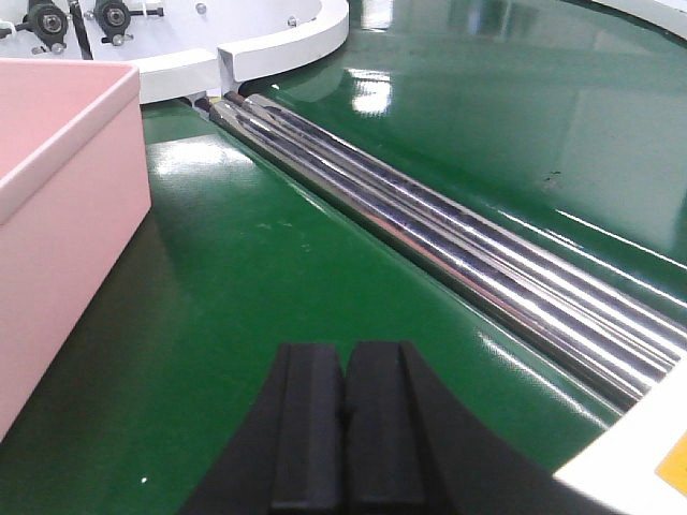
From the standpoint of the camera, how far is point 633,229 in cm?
38.7

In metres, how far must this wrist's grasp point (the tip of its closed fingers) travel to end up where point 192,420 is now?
0.162

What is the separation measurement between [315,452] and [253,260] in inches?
11.02

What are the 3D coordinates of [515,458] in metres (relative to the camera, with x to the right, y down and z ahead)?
(0.024, 0.030, 0.073)

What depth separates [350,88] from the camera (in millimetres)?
615

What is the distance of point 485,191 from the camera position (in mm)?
431

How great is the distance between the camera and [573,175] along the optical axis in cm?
45.1

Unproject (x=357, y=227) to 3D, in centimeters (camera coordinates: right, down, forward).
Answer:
(1.2, -1.0, 38.4)

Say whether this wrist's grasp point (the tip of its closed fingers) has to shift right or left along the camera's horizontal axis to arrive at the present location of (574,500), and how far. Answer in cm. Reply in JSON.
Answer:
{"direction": "right", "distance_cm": 2.8}

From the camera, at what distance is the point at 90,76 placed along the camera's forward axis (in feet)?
1.134

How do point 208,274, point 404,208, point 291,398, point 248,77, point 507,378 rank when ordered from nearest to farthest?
1. point 291,398
2. point 507,378
3. point 208,274
4. point 404,208
5. point 248,77

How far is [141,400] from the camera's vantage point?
26.3 cm

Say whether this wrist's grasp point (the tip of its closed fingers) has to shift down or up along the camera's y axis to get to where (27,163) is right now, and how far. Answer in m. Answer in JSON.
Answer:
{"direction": "up", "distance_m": 0.064}

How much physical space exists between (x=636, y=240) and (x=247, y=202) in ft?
0.930

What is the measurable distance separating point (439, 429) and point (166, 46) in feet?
3.499

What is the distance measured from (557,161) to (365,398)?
1.422 ft

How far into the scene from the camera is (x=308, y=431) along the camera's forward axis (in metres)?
0.082

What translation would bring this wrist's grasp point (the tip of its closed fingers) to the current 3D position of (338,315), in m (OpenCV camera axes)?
(-0.001, 0.014, 0.190)

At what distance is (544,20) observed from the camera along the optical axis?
879 mm

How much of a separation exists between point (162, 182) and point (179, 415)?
227mm

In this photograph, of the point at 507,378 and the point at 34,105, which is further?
the point at 34,105

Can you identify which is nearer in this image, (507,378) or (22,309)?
(22,309)

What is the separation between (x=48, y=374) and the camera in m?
0.274

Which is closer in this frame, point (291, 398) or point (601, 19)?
point (291, 398)

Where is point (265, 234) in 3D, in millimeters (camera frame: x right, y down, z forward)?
(-53, -5, 375)

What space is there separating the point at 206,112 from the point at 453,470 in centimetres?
54.3

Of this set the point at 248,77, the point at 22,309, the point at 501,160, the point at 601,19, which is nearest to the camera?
the point at 22,309
